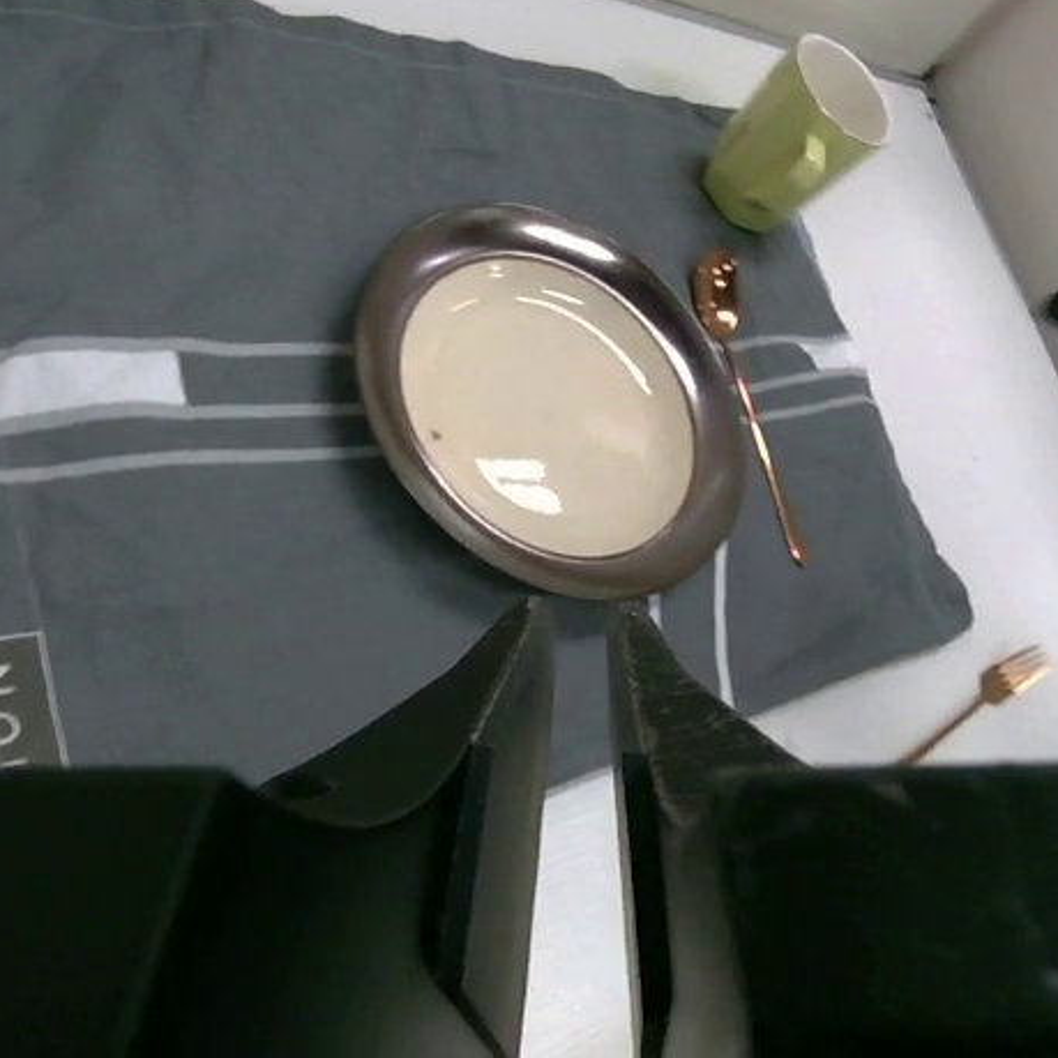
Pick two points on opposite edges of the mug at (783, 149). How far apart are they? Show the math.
True size ≈ 12.8 cm
Edges: (721, 212), (866, 67)
Size in the image = √((866 − 721)² + (212 − 67)²) = 205 px
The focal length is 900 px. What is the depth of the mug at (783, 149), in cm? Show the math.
Depth = focal length × true size ÷ size in the image = 900 × 12.8 ÷ 205 = 56.2 cm
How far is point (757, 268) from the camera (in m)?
0.614
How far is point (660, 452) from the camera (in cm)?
49.9
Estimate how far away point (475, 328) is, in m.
0.461
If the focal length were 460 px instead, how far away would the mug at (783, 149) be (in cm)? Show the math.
Depth = focal length × true size ÷ size in the image = 460 × 12.8 ÷ 205 = 28.7 cm
